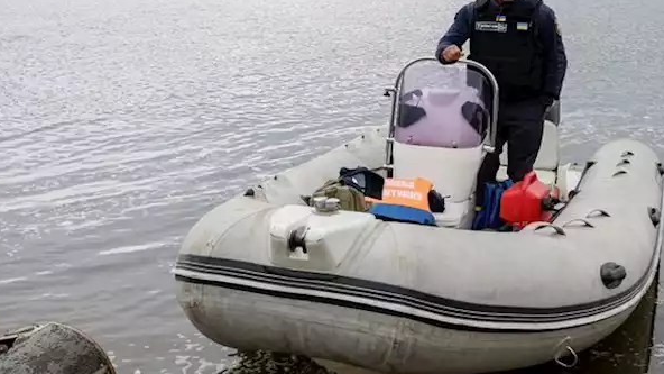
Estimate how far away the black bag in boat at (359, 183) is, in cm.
678.1
